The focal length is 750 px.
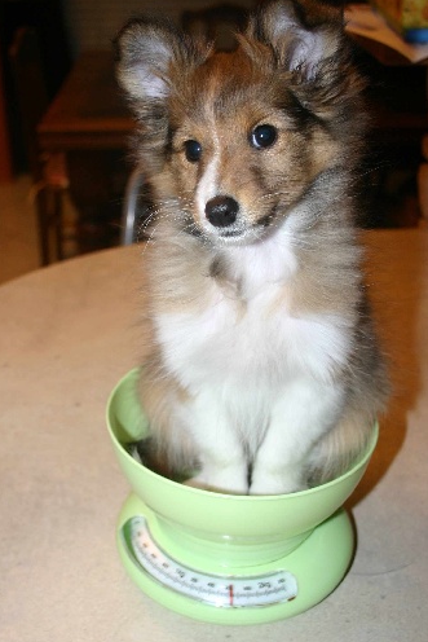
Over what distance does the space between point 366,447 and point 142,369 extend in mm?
380

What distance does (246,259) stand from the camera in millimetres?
1091

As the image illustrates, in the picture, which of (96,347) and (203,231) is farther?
(96,347)

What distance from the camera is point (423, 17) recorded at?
1747 millimetres

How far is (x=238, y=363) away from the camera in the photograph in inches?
42.8

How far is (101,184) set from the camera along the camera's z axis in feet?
11.2

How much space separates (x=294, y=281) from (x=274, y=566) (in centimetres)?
40

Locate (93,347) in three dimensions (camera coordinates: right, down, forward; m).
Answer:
(-0.26, 0.06, 1.63)

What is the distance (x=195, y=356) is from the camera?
43.2 inches

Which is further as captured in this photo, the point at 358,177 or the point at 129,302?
the point at 129,302

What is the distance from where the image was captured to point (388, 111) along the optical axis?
2.98 metres

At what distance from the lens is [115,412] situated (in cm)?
120

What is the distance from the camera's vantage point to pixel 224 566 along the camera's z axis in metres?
1.05

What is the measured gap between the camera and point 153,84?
43.4 inches

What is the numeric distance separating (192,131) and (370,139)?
35 centimetres

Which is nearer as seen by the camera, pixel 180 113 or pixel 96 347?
pixel 180 113

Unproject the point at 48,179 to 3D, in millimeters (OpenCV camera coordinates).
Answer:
(-782, -669, 3530)

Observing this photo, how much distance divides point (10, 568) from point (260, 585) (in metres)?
0.37

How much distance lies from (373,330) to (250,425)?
25 cm

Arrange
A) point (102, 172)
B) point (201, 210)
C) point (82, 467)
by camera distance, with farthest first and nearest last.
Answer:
1. point (102, 172)
2. point (82, 467)
3. point (201, 210)

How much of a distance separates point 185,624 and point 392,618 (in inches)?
11.1

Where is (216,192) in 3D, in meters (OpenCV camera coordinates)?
(0.00, -0.16, 0.95)

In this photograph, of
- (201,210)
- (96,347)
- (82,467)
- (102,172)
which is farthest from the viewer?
(102,172)
